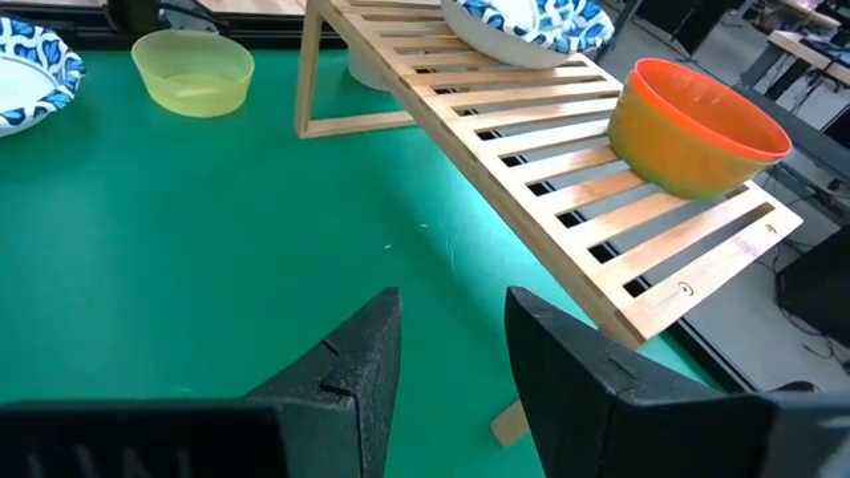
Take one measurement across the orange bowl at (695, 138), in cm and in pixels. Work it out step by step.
True span ≈ 10.2 cm
Edges: (619, 99), (760, 170)
Apparent span = √((760 - 619)² + (170 - 99)²) = 158 px
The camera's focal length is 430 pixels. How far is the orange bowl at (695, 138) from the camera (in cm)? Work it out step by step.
Depth = focal length × true span / apparent span = 430 × 10.2 / 158 = 27.8 cm
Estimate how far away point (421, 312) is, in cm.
38.8
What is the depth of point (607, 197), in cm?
28.3
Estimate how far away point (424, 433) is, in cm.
31.6
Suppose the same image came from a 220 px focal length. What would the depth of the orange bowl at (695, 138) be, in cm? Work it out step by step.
Depth = focal length × true span / apparent span = 220 × 10.2 / 158 = 14.2 cm
